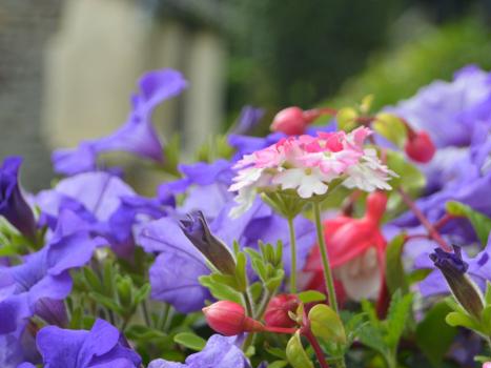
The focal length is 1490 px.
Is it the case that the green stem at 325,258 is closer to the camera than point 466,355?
yes

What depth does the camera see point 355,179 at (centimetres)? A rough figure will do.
46 cm

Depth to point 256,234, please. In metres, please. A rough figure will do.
0.54 m

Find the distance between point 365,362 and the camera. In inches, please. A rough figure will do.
22 in

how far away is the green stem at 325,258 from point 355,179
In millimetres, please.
36 mm

